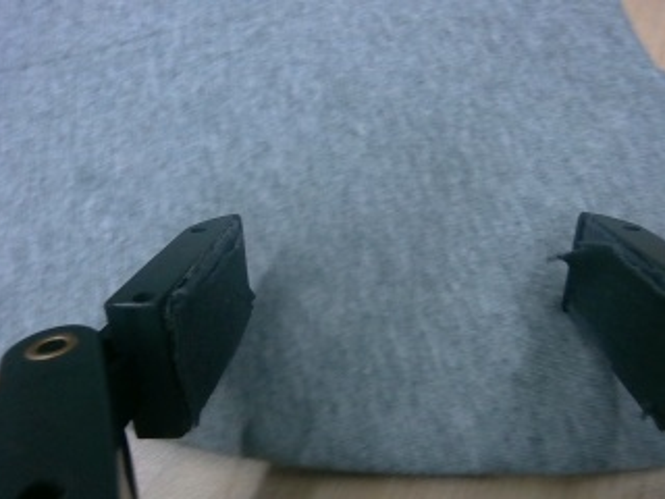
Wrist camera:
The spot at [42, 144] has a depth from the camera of 0.121 meters.
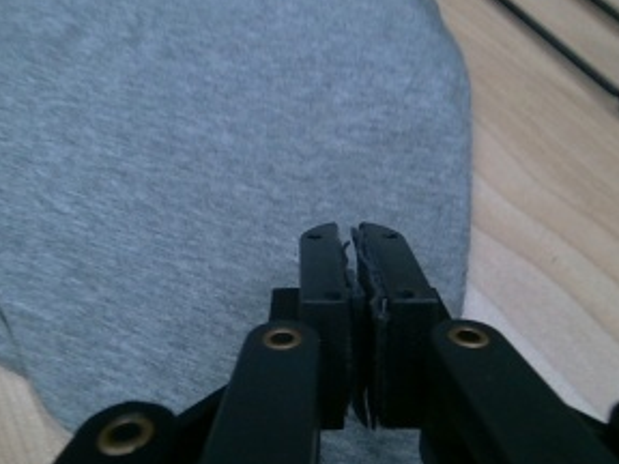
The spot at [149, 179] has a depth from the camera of 0.140 meters.
